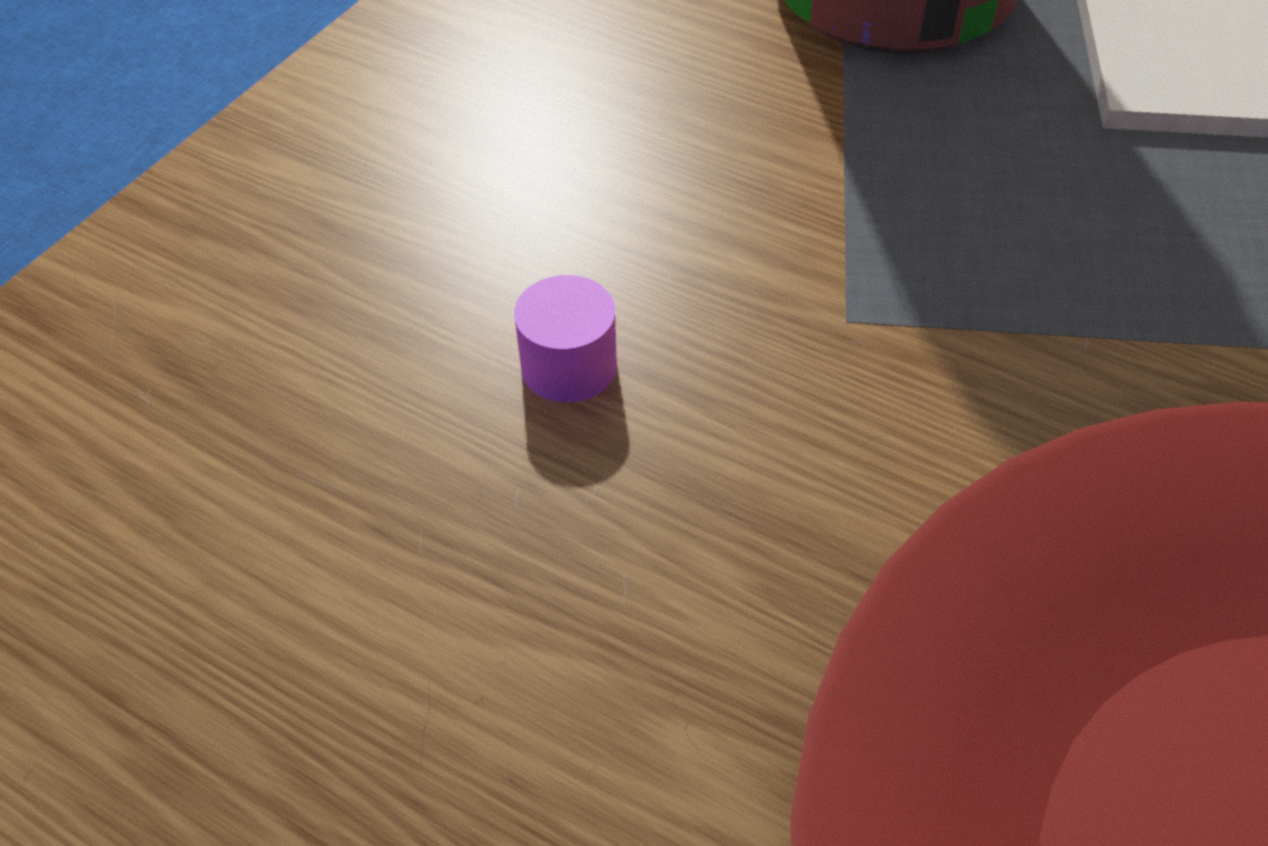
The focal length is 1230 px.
1. In this picture, how far from the camera is the cylinder at <567, 338>?
[A] 29.4 centimeters
[B] 54.8 centimeters
A
2. What depth does the camera see the surface at <121, 646> at?
[A] 13.1 centimeters
[B] 26.7 centimeters
B
3. Let me know the depth of the surface at <404, 801>.
[A] 8.1 centimeters
[B] 11.7 centimeters
[C] 24.5 centimeters
[D] 16.9 centimeters
C
4. The surface at <532, 295> — depth?
[A] 117.5 centimeters
[B] 30.3 centimeters
[C] 15.4 centimeters
[D] 59.6 centimeters
B
5. Tell me: the surface at <1005, 530> or the surface at <834, 345>, which is nearer the camera?
[A] the surface at <834, 345>
[B] the surface at <1005, 530>
B
6. Depth of the surface at <326, 151> from the viewer?
[A] 18.2 centimeters
[B] 36.9 centimeters
B
